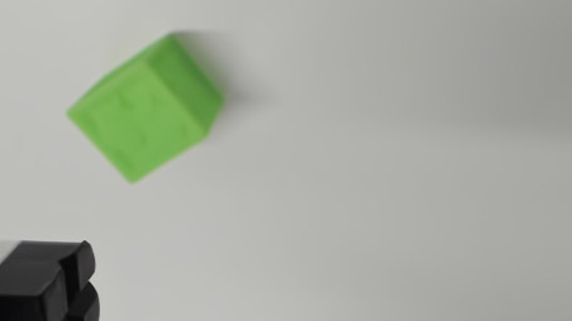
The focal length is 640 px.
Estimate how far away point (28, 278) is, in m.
0.093
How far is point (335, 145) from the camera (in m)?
0.411
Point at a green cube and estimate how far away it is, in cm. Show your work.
Position in the image: (157, 104)
Endpoints: (100, 150), (200, 70)
Apparent size = √((200 − 100)² + (150 − 70)²) = 128 px
Actual size ≈ 7.2 cm
Depth = focal length × actual size ÷ apparent size = 640 × 7.2 ÷ 128 = 36.0 cm
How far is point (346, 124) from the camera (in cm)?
40.6
